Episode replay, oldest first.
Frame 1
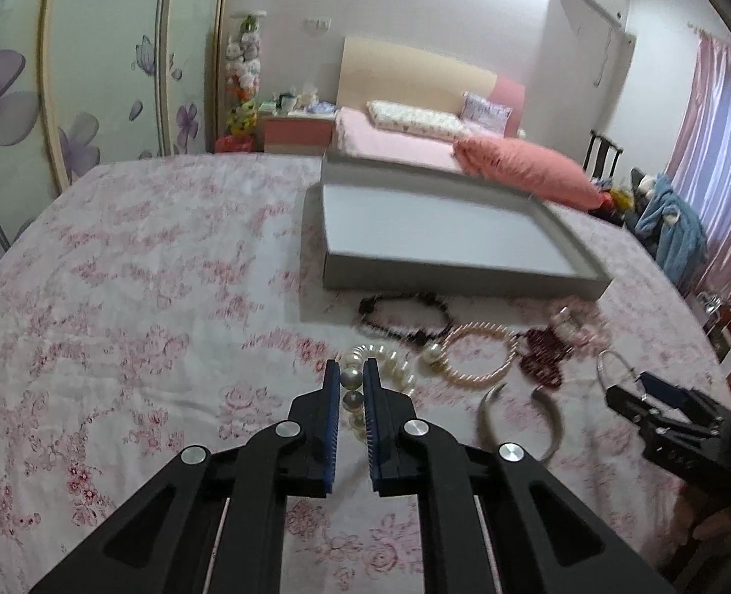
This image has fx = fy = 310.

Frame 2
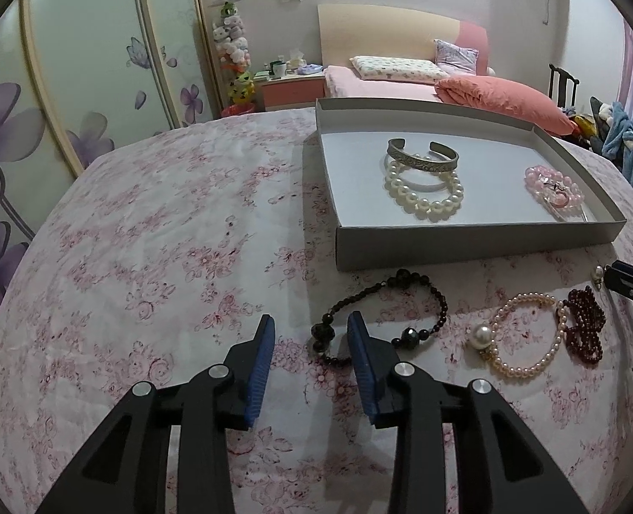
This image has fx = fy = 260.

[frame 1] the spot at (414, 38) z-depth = 158.4 cm
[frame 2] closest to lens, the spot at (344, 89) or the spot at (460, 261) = the spot at (460, 261)
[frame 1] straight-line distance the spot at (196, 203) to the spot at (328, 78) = 203.7 cm
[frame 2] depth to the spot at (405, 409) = 6.0 cm
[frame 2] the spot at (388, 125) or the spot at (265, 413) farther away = the spot at (388, 125)
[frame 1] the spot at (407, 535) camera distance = 11.9 cm
